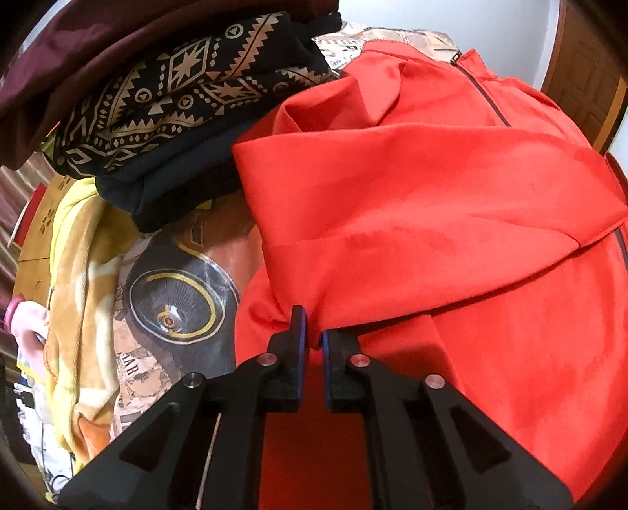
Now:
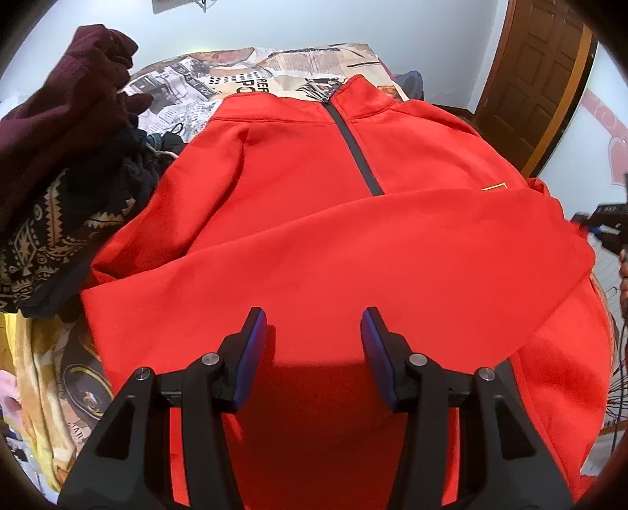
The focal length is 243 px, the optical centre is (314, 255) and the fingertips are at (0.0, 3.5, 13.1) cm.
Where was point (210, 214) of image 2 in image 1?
[387, 113]
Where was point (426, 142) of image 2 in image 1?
[533, 106]
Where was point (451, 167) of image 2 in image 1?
[553, 127]
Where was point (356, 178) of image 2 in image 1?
[493, 116]
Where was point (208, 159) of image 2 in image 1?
[375, 74]
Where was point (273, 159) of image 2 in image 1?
[428, 89]
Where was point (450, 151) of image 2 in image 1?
[549, 116]
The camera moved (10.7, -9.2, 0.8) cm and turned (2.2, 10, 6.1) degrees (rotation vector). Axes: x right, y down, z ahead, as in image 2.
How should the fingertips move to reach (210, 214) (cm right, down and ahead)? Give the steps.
Same point in image 1: (387, 113)
Lens distortion: too large to triangulate
Depth by eye ≈ 19.1 cm
Right of the camera ≈ -8.8 cm
Down from the camera ≈ -3.4 cm
From the fingertips = (right, down, depth) - fingertips = (-8.8, -3.4, 19.1) - (0.0, 3.5, 13.1) = (-8.8, -6.9, 6.0) cm
Between the fingers? no
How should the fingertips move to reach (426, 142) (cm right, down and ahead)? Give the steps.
Same point in image 1: (533, 106)
Lens distortion: too large to triangulate
Depth by eye ≈ 20.2 cm
Right of the camera ≈ 11.1 cm
Down from the camera ≈ -11.1 cm
From the fingertips = (right, down, depth) - fingertips = (11.1, -11.1, 20.2) - (0.0, 3.5, 13.1) = (11.1, -14.6, 7.1) cm
Between the fingers? no
